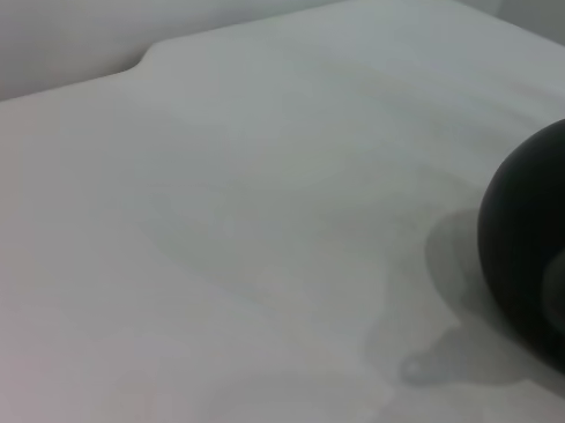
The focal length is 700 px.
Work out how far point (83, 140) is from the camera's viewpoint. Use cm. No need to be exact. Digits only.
37

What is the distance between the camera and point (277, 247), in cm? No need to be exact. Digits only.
33

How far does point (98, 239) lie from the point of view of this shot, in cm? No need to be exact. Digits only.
31

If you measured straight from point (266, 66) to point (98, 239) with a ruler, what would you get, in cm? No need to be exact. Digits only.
24

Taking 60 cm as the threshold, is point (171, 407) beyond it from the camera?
no

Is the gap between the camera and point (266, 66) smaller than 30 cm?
no

